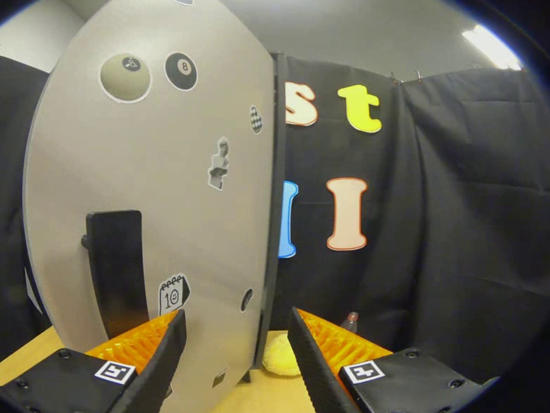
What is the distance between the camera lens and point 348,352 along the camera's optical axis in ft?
0.277

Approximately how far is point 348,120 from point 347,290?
2.161 ft

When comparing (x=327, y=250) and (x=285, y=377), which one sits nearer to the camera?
(x=285, y=377)

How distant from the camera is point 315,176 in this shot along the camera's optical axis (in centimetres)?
70.9

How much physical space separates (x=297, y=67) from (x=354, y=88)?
0.739 feet

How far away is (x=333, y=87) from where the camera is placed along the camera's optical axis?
2.356 ft

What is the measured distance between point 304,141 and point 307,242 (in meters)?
0.362

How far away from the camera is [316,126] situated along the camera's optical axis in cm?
71.0

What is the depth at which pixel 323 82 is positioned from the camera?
2.345ft

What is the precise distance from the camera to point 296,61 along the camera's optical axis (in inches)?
27.79

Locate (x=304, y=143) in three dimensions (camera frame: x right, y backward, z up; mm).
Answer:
(97, -705, 227)

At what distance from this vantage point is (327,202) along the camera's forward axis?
0.714 meters

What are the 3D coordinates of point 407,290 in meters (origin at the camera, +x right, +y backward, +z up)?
(0.520, -0.730, -0.346)

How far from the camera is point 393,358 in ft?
0.218

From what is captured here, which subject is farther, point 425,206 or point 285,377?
point 425,206

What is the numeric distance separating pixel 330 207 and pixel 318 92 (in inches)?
17.96

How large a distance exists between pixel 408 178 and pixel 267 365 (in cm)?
81.7

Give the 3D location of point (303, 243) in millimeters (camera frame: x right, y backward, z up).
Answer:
(89, -707, -129)

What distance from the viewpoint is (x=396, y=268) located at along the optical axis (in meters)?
0.738

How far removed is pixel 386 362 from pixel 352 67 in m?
1.004
